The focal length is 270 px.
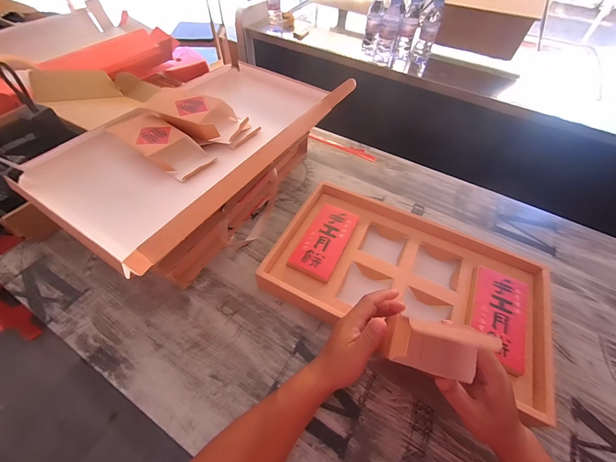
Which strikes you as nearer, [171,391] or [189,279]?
[171,391]

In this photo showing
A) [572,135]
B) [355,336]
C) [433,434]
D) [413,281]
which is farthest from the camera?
[572,135]

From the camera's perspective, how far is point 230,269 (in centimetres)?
54.8

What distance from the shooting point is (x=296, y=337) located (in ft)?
1.555

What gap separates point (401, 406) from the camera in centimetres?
41.8

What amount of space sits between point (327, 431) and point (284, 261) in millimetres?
278

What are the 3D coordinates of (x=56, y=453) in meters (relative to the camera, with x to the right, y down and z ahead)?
(-0.884, 0.783, 0.941)

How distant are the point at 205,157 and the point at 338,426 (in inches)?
20.19

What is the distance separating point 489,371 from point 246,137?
22.01 inches

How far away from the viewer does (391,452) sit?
0.385 meters

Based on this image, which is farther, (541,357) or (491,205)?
(491,205)

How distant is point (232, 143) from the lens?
0.543 metres

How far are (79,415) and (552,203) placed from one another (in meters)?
2.044

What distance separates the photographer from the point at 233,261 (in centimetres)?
55.8

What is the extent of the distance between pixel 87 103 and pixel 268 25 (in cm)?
74.6

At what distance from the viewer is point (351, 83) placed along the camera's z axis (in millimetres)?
563

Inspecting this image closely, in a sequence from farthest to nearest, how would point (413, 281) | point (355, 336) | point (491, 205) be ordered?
1. point (491, 205)
2. point (413, 281)
3. point (355, 336)

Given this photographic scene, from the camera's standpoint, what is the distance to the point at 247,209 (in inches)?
25.64

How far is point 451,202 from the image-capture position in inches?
26.85

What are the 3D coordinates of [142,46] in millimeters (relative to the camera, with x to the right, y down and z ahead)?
(-590, -658, 955)

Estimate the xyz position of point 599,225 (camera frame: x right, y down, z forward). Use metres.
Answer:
(1.155, -0.022, 1.061)

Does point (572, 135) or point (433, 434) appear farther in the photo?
point (572, 135)

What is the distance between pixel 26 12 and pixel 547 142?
2183mm
